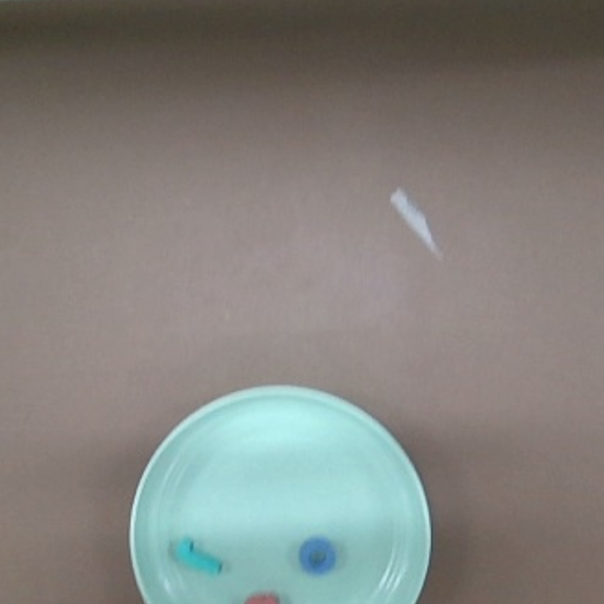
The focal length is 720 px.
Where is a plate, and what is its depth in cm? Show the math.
Location: (280, 533)
Opposite edges: (131, 536), (429, 536)
Size in the image = 429 − 131 = 298 px
True size ≈ 19.6 cm
Depth = focal length × true size / size in the image = 720 × 19.6 / 298 = 47.4 cm
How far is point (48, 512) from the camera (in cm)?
49.9
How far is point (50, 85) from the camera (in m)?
0.485
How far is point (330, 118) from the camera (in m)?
0.480
